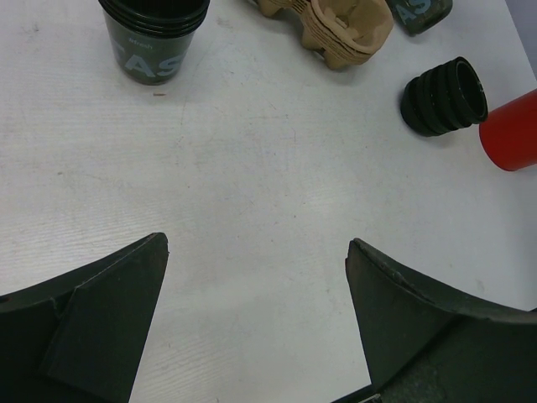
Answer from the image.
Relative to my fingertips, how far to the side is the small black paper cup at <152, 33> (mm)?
85 millimetres to the left.
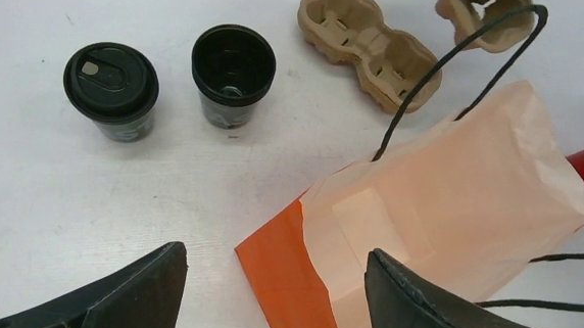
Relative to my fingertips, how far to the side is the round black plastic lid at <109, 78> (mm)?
175 millimetres to the left.
